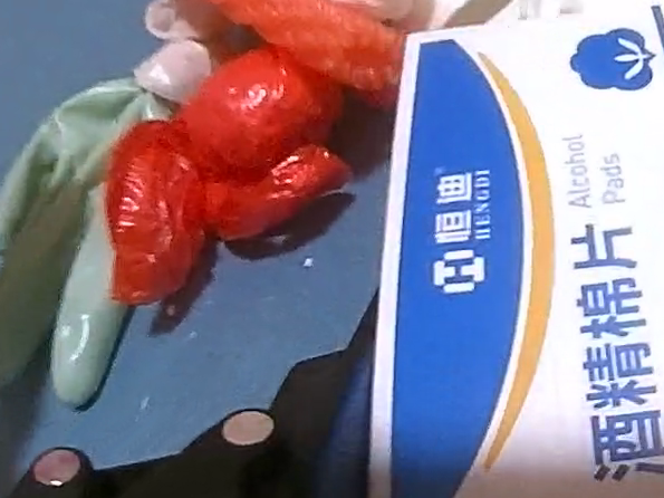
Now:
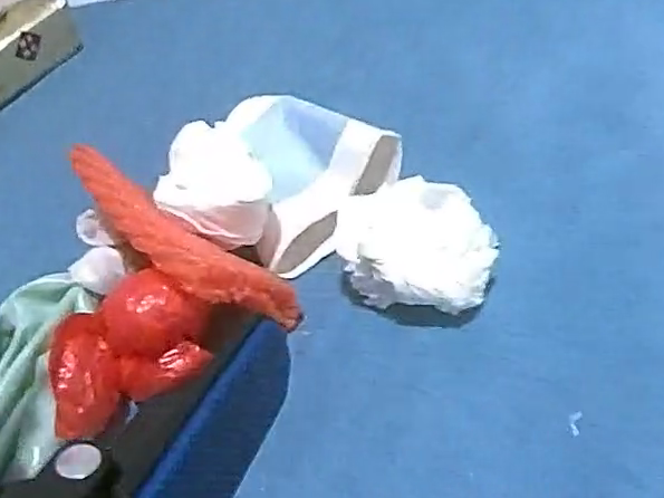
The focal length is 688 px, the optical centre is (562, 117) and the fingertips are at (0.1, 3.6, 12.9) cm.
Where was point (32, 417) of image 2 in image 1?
[79, 271]
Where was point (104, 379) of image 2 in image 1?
[185, 210]
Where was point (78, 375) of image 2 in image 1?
[149, 207]
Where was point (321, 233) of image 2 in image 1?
[493, 5]
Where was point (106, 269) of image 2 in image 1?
[186, 69]
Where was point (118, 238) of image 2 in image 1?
[208, 20]
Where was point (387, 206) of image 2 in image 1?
out of view
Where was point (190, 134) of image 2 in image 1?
out of view
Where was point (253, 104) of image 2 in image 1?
out of view
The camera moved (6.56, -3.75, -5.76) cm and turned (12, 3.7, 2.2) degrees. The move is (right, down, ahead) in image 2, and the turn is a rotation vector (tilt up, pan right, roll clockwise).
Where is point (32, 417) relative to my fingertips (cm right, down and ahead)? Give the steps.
In image 1: (79, 271)
Lens distortion: too large to triangulate
Estimated depth: about 19.5 cm
Right of the camera: about -21.4 cm
Down from the camera: about 12.0 cm
From the fingertips = (right, down, depth) - fingertips = (-21.4, 12.0, 19.5) - (0.1, 3.6, 12.9) = (-21.5, 8.4, 6.6) cm
If I closed now, would that point be between the fingertips? no
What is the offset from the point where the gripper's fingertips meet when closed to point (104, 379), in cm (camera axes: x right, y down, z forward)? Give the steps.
In image 1: (185, 210)
Lens distortion: too large to triangulate
Estimated depth: about 20.1 cm
Right of the camera: about -17.1 cm
Down from the camera: about 9.8 cm
From the fingertips = (right, down, depth) - fingertips = (-17.1, 9.8, 20.1) - (0.1, 3.6, 12.9) = (-17.2, 6.2, 7.2) cm
If I closed now, would that point be between the fingertips? no
